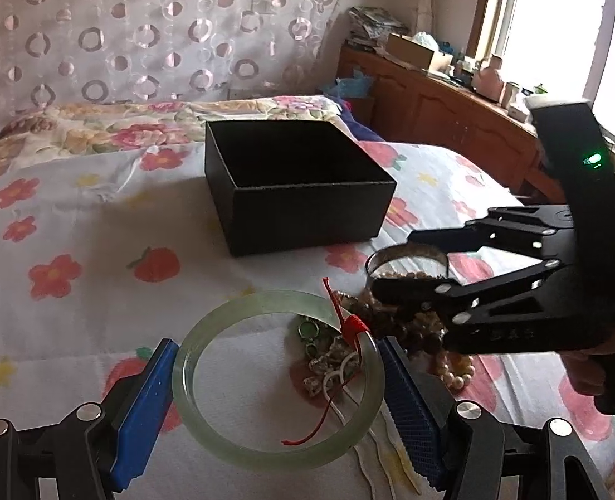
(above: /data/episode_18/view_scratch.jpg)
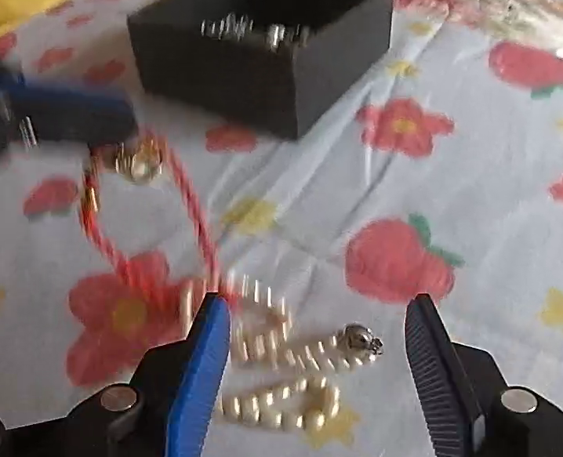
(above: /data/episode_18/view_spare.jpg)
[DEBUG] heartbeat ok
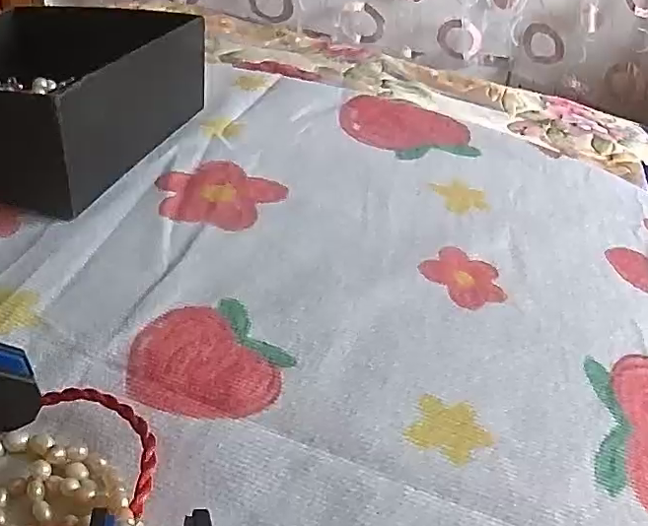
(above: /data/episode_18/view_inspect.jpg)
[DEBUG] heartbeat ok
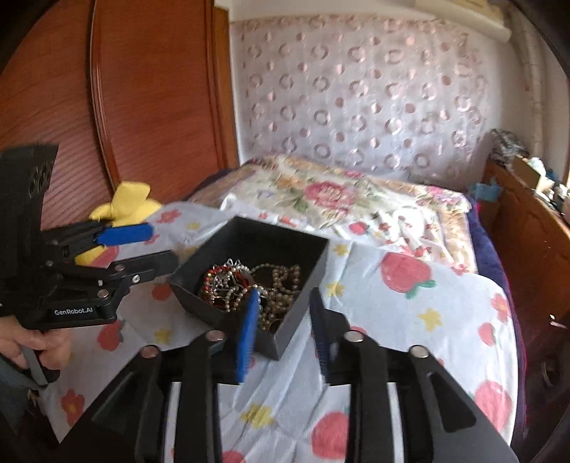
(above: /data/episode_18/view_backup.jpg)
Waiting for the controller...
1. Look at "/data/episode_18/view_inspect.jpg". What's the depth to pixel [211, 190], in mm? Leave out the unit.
260
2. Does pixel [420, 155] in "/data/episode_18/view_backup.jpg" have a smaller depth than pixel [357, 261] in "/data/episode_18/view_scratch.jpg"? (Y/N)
N.
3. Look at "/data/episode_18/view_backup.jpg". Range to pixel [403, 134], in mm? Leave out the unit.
1512
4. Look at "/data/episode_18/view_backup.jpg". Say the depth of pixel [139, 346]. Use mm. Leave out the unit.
187
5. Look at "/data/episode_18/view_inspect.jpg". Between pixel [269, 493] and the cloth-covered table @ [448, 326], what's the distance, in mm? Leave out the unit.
94
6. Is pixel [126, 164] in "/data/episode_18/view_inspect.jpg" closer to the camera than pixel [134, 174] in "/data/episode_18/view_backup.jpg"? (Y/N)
Y.
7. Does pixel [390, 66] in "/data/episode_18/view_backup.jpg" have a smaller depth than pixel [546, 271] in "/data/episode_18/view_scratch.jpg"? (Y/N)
N.
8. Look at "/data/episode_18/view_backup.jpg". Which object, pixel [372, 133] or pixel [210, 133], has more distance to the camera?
pixel [372, 133]
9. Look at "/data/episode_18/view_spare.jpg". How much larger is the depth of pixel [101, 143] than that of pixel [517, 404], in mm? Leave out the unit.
82
